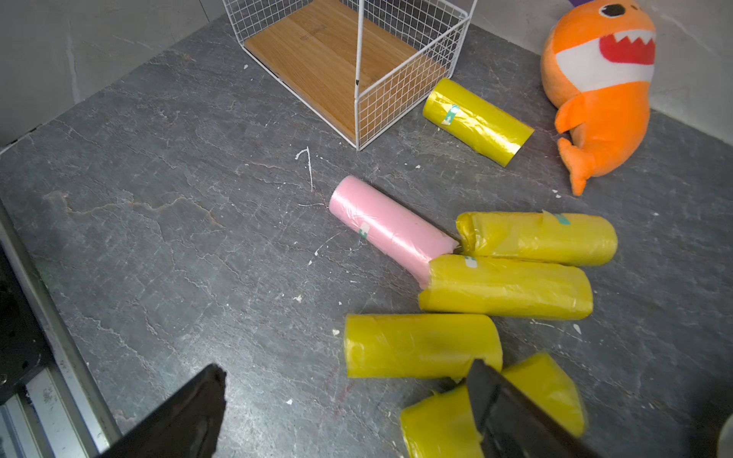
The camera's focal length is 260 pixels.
**Question:** Let me know whether the yellow roll near x=440, y=428 is farther from the camera than 50 cm.
**Answer:** No

**Question:** Let me know the depth of pixel x=595, y=412. Report lengths in cm.
**Answer:** 23.2

**Question:** Estimate how far from the lens pixel x=261, y=255 is. Report lengths in cm.
**Answer:** 30.0

**Question:** From the camera, how far is pixel x=105, y=165, in cm?
**Answer:** 35.7

